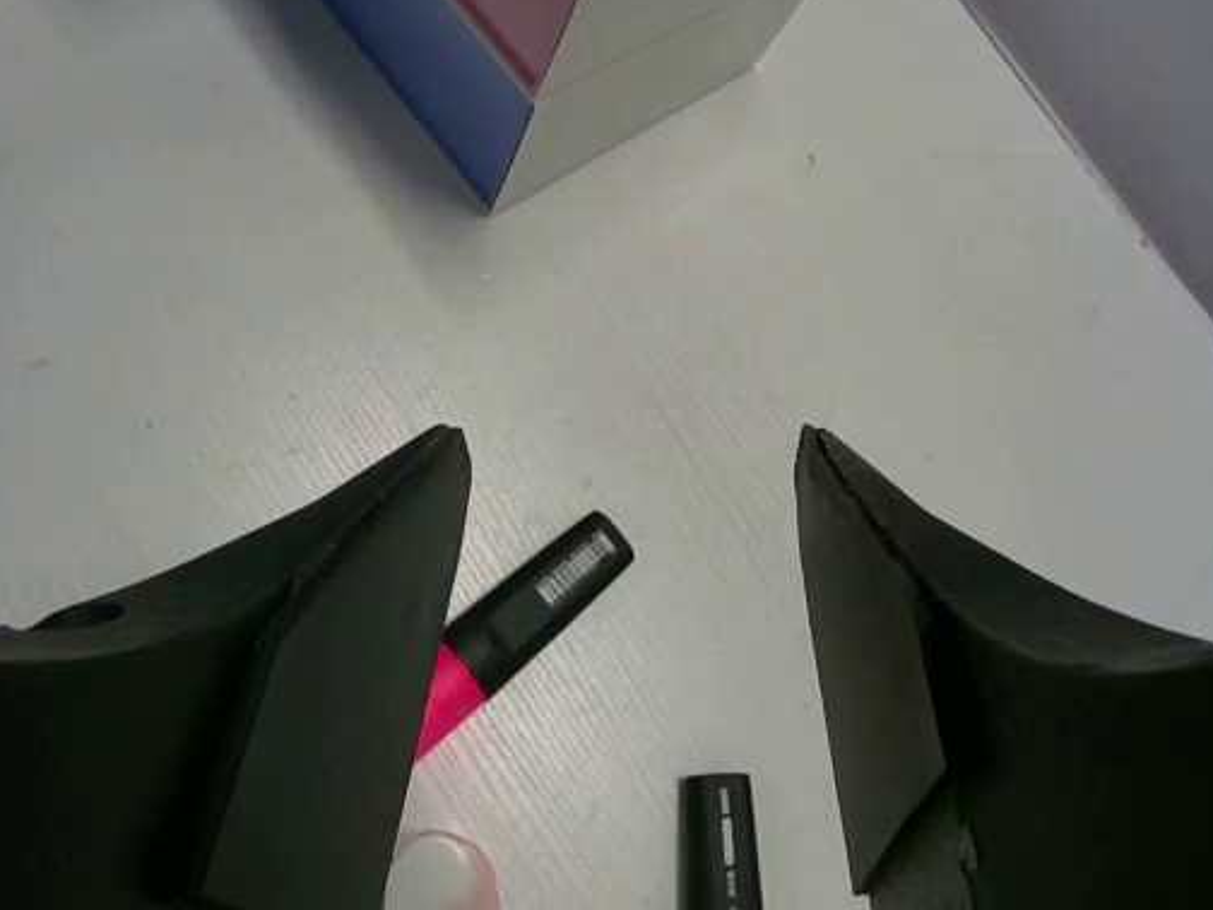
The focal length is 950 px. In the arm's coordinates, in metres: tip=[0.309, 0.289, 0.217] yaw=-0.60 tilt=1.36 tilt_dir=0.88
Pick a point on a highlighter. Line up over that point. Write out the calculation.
Highlighter: pixel (494, 639)
Spot straight below the gripper: (435, 637)
Error right in the image ≈ 0.017 m
Error up in the image ≈ -0.002 m
Image right, in the arm's axes = (cos(yaw), sin(yaw)) = (cos(-0.60), sin(-0.60)) = (0.825, -0.565)
Image up, in the arm's axes = (-sin(yaw), cos(yaw)) = (0.565, 0.825)
Move = error right × image right + error up × image up = 0.017 × (0.825, -0.565) + (-0.002) × (0.565, 0.825) = (0.013, -0.011) m
Goal = tip + move = (0.309, 0.289) + (0.013, -0.011) = (0.322, 0.278) m
Length of the move = √(0.013² + (-0.011)²) = 0.017 m
Lined up already (within 0.02 m)? 0.017 < 0.02, so yes
